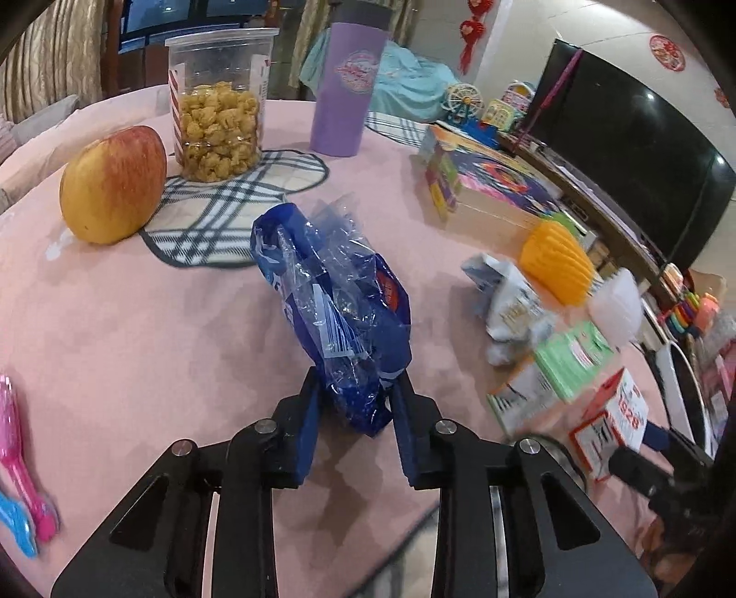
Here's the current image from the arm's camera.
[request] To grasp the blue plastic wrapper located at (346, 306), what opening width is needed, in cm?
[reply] Close to 4 cm.
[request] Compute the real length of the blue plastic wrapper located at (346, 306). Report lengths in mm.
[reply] I make the blue plastic wrapper located at (346, 306) about 78 mm.
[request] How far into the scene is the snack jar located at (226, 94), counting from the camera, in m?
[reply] It's roughly 0.18 m from the lens.
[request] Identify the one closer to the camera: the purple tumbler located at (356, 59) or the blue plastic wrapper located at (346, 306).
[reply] The blue plastic wrapper, I think.
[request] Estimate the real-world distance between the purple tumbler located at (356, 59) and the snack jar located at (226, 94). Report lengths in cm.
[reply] About 14 cm, straight-line.
